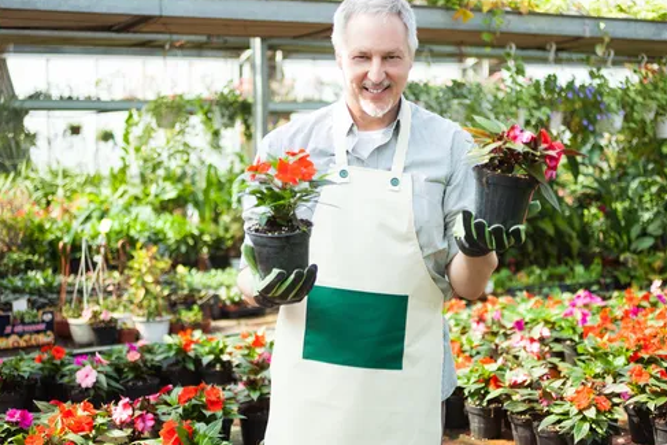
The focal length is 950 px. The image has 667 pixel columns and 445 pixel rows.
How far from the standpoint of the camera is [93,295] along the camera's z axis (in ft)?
21.7

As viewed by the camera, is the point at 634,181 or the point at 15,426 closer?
the point at 15,426

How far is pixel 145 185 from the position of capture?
811 cm

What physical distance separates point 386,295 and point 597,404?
1.82 meters

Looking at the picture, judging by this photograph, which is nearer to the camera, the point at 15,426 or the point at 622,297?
the point at 15,426

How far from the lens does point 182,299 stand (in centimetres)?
653

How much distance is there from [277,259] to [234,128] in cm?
640

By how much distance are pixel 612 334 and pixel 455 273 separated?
270 centimetres

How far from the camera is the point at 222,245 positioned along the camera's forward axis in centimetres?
789

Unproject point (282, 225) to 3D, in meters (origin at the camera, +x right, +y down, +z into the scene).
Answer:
(-0.11, 0.01, 2.03)

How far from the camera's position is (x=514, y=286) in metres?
7.08

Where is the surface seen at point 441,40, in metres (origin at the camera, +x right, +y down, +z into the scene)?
(0.80, -1.34, 7.01)

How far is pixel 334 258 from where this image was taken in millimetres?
2081

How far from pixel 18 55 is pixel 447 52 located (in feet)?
11.5

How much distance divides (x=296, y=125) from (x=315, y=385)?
60cm

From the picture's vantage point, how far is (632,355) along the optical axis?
4132 millimetres

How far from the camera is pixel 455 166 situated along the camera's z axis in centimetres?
216

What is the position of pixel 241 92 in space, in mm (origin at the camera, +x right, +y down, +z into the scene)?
(-792, -1123, 8214)

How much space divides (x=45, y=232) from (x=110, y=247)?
57cm

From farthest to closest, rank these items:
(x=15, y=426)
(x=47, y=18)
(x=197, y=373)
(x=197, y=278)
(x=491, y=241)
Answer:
(x=197, y=278) > (x=47, y=18) > (x=197, y=373) > (x=15, y=426) > (x=491, y=241)

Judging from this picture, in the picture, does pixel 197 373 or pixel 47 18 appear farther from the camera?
pixel 47 18

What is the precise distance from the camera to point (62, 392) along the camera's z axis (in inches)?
163

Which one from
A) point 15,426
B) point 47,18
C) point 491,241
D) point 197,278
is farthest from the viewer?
point 197,278
